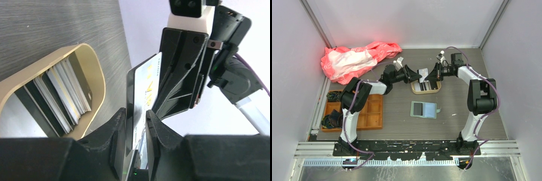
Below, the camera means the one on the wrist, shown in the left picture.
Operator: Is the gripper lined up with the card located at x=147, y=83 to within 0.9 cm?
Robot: No
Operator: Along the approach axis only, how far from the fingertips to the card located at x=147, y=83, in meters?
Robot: About 0.017 m
